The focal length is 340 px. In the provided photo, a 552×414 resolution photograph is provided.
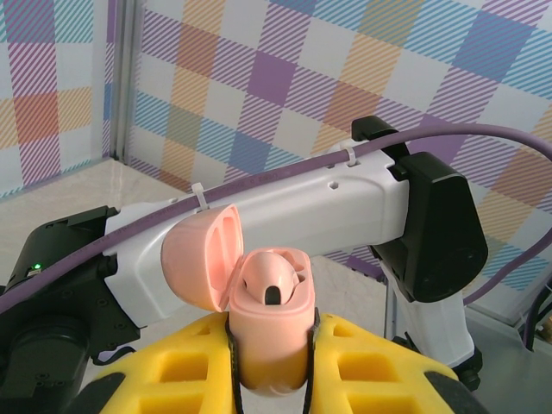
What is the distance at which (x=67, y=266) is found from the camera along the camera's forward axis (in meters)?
0.171

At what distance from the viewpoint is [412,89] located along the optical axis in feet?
2.045

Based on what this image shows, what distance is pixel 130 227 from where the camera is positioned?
183 mm

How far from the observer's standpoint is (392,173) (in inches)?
7.90

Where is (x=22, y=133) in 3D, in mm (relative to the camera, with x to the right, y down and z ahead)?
(-458, -138, 619)

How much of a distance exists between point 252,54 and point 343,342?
2.329ft

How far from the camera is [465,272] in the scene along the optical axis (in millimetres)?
241

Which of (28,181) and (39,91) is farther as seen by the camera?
(28,181)

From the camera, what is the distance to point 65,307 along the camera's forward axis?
173mm

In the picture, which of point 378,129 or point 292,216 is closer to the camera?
point 292,216

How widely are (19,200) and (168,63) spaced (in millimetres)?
413

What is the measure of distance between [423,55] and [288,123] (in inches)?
11.07

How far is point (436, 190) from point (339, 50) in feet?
1.761

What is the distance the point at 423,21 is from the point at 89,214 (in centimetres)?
61.6

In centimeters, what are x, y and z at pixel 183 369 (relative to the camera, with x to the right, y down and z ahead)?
(-1.8, 3.4, 7.0)

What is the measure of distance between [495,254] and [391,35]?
486 millimetres

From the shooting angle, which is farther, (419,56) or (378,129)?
(419,56)

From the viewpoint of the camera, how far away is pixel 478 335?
681 millimetres

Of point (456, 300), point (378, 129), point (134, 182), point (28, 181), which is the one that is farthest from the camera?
point (134, 182)

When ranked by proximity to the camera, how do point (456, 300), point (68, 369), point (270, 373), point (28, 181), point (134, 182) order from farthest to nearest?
1. point (134, 182)
2. point (28, 181)
3. point (456, 300)
4. point (68, 369)
5. point (270, 373)

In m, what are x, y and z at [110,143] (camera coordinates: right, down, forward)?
(-0.408, -0.164, 0.859)

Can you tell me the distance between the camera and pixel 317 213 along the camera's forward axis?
7.76 inches

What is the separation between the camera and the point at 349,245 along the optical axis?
0.218 meters
